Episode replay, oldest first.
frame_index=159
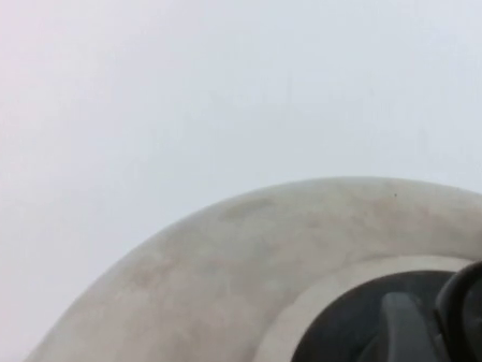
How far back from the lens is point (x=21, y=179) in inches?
14.2 inches
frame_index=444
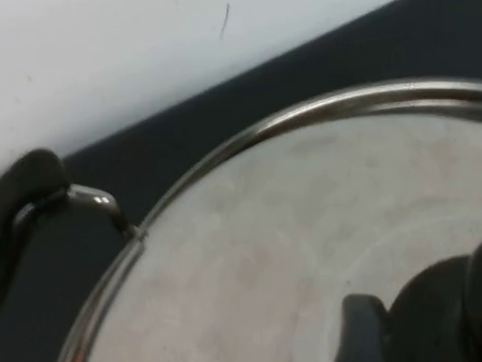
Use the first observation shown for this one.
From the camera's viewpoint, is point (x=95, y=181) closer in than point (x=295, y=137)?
yes
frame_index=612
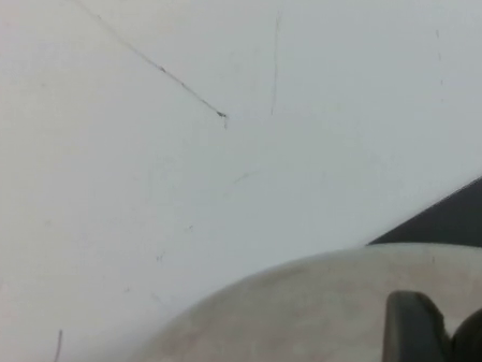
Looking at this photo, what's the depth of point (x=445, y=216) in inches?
21.4 inches
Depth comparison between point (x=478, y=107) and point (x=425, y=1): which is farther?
point (x=478, y=107)
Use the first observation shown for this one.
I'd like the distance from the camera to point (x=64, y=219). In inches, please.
14.9 inches
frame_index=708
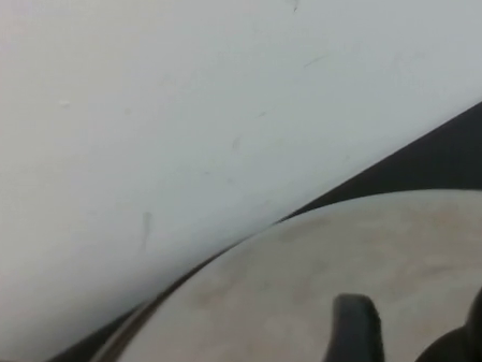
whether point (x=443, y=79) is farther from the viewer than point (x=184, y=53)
yes
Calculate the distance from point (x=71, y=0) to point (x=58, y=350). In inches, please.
7.7 inches
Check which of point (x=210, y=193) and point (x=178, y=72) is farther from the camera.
point (x=210, y=193)
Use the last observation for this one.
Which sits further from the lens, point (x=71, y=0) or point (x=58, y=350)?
point (x=58, y=350)
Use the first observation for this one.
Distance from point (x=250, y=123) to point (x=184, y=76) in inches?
2.2 inches
